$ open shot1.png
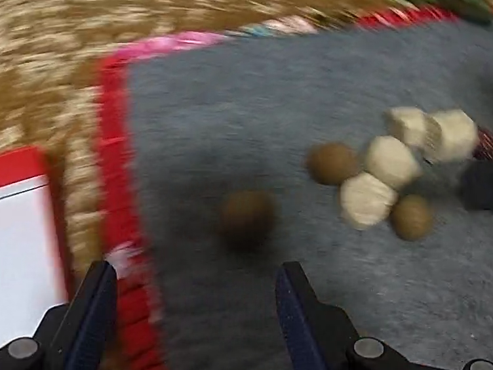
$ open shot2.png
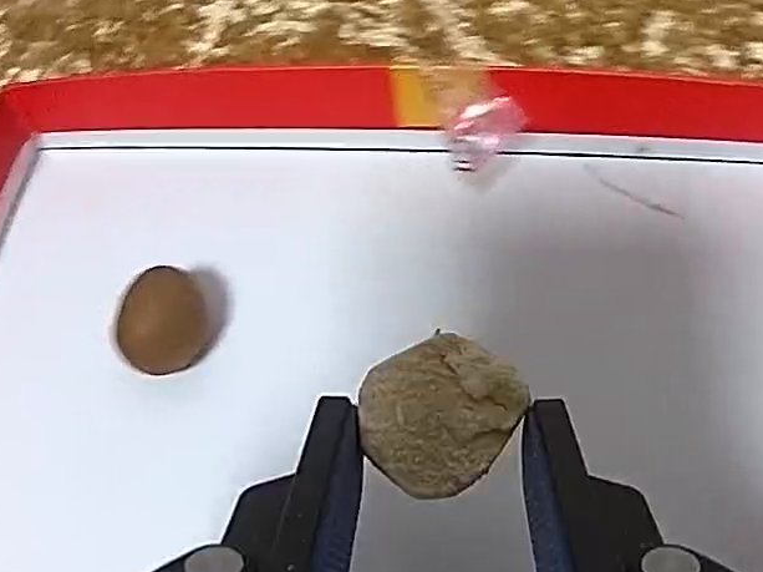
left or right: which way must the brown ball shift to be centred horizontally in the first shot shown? Left
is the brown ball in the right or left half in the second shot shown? Left
